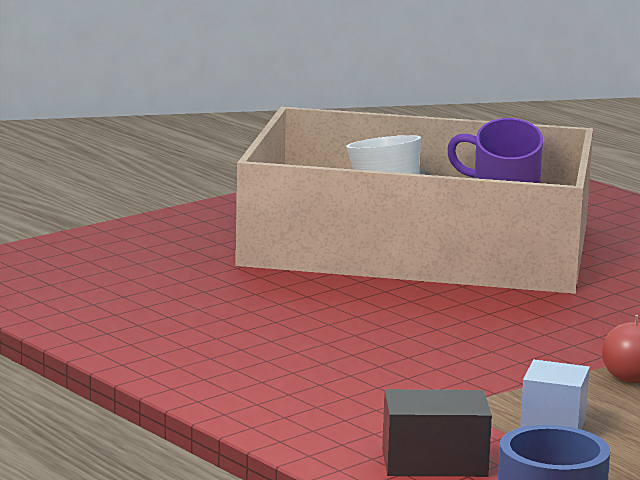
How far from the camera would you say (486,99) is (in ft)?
18.29

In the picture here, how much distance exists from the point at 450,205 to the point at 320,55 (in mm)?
3209

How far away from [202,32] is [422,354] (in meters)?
3.35

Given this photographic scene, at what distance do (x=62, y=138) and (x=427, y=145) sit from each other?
273.3 cm

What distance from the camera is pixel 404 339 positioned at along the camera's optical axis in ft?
6.89

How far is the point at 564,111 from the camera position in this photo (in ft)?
18.09

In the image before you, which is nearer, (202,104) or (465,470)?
(465,470)

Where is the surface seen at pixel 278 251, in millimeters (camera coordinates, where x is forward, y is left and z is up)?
(2294, 46, -13)

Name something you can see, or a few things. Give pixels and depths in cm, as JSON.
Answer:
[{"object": "mug", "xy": [502, 151], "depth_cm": 241.0}]

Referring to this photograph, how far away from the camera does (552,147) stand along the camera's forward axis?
246.5cm

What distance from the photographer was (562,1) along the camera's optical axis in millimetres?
5544

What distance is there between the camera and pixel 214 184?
4766mm

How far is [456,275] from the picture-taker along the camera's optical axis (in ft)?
7.44

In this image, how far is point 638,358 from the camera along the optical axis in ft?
6.47

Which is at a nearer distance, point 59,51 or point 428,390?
point 428,390

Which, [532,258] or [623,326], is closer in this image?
[623,326]

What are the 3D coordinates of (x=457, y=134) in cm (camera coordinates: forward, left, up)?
(248.0, -16.6, 12.7)

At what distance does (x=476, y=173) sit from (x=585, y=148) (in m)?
0.13
